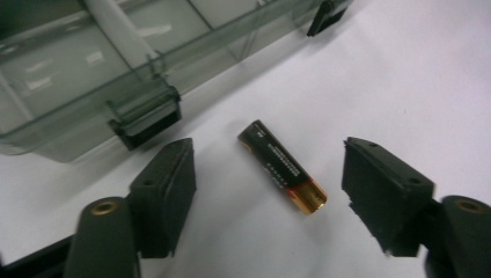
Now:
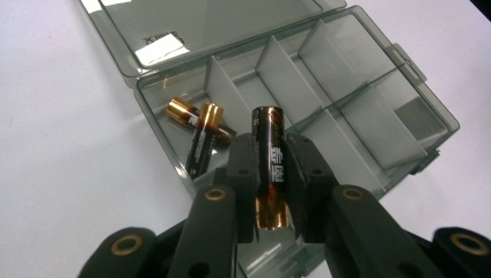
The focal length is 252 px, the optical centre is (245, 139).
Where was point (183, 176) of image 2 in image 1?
out of view
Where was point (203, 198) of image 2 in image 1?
on the gripper
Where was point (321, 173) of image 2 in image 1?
on the gripper
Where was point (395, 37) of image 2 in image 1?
out of view
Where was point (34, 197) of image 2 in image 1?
out of view
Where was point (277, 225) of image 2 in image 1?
on the gripper
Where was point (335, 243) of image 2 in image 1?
on the gripper
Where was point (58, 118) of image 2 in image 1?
out of view
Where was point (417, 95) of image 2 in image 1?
out of view
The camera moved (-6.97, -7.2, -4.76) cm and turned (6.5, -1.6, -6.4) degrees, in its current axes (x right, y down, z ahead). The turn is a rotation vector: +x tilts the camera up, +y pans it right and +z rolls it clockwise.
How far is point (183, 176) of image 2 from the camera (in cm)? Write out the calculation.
Match in image 1: out of view, so can't triangulate
Depth by eye ≈ 12.7 cm
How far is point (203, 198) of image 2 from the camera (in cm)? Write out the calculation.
Match in image 1: it moves with the camera, so can't triangulate
Depth by eye ≈ 6.9 cm
